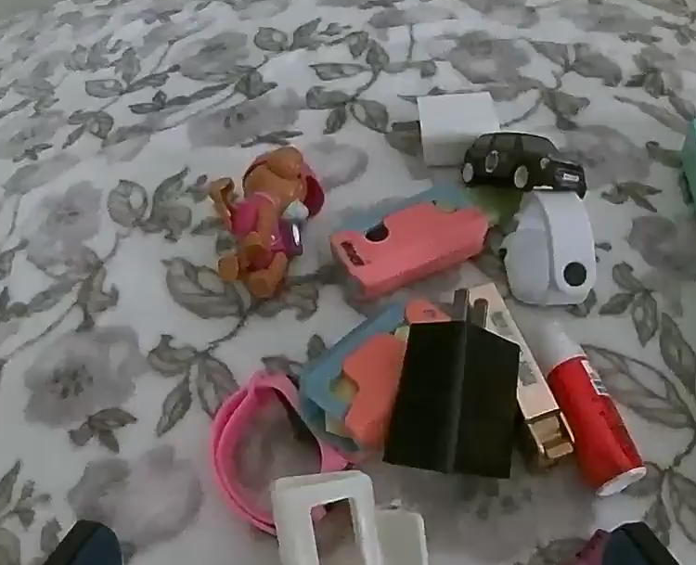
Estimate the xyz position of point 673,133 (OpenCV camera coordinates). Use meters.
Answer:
(0.203, -0.101, 0.311)

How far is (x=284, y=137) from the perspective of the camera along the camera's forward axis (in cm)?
34.6

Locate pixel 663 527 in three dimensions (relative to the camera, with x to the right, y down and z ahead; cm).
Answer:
(12.4, 9.2, 18.3)

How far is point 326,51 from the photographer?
1.333 ft

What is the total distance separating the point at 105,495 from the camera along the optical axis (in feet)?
0.736

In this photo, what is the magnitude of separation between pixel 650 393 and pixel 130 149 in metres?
0.348

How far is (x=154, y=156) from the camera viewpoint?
359 millimetres

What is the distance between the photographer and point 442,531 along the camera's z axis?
19.8cm

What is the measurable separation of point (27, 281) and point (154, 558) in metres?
0.197

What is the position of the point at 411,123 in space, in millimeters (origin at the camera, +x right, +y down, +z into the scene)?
(38, -96, 334)

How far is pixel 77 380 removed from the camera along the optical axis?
26.3 centimetres

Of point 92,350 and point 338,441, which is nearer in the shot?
point 338,441

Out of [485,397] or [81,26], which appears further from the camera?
[81,26]

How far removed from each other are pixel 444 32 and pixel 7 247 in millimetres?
347

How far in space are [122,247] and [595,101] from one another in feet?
0.998

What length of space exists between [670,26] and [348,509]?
17.95 inches

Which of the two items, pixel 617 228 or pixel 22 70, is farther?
pixel 22 70

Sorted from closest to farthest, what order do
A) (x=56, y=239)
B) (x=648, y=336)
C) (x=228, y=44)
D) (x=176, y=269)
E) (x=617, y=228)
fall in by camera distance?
(x=648, y=336) < (x=617, y=228) < (x=176, y=269) < (x=56, y=239) < (x=228, y=44)

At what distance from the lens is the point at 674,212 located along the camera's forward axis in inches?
10.83

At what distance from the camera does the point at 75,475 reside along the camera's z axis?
0.762 ft

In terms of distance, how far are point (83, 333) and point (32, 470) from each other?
7.8 cm

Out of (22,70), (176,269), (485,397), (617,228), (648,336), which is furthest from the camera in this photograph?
(22,70)

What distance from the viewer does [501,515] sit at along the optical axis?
19.8 centimetres
